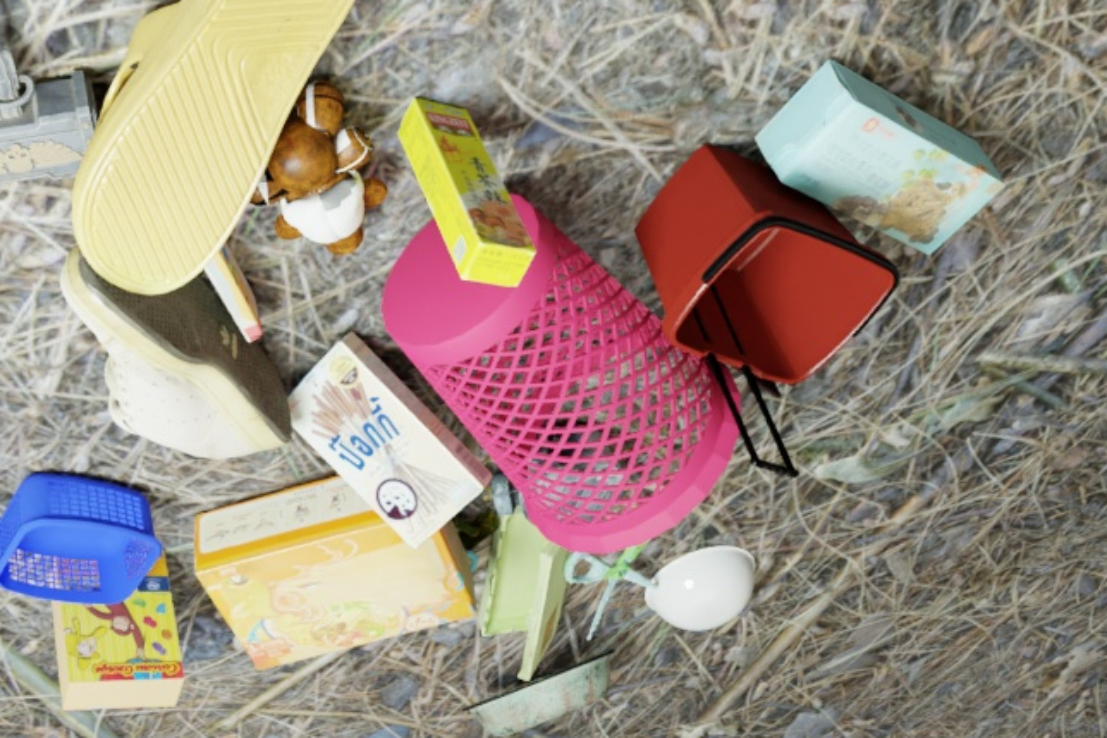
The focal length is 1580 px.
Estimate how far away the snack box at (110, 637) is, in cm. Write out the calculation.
Edge pixels: (163, 553), (163, 708)
True span parallel to the image plane ≈ 12.3 cm
Span in the image = 708 − 553 = 155 px
Distance = focal length × true span / span in the image = 1580 × 12.3 / 155 = 125.4 cm
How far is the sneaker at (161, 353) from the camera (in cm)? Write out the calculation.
Edge pixels: (69, 253), (286, 442)
True span parallel to the image plane ≈ 19.6 cm
Span in the image = √((286 − 69)² + (442 − 253)²) = 288 px
Distance = focal length × true span / span in the image = 1580 × 19.6 / 288 = 107.5 cm
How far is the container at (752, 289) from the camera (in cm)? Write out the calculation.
Edge pixels: (640, 217), (836, 352)
True span parallel to the image plane ≈ 16.1 cm
Span in the image = √((836 − 640)² + (352 − 217)²) = 238 px
Distance = focal length × true span / span in the image = 1580 × 16.1 / 238 = 106.9 cm
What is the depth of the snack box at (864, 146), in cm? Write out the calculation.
Edge pixels: (782, 107), (975, 216)
True span parallel to the image plane ≈ 15.4 cm
Span in the image = √((975 − 782)² + (216 − 107)²) = 222 px
Distance = focal length × true span / span in the image = 1580 × 15.4 / 222 = 109.6 cm
